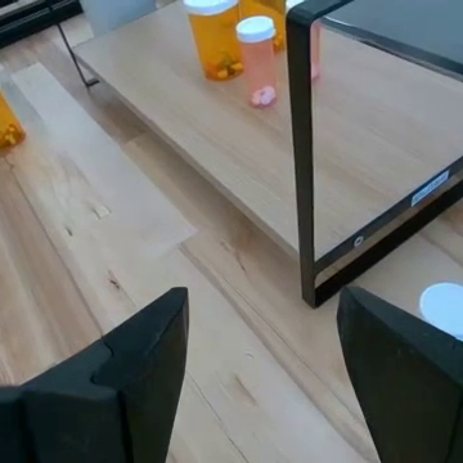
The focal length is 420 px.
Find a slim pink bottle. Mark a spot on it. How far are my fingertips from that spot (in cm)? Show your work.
Where the fingertips would meet: at (267, 304), depth ≈ 10.9 cm
Slim pink bottle: at (256, 27), depth ≈ 29.4 cm
Ahead = object depth − fingertip depth = 29.4 − 10.9 = 18.5 cm
Right of the fingertips ≈ 1.0 cm
Down from the fingertips ≈ -16.4 cm
Total distance = √(ahead² + right² + down²) = √(18.5² + 1.0² + (-16.4)²) = 24.7 cm
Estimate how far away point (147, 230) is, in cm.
33.4
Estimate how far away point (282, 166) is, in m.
0.287
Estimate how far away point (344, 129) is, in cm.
30.1
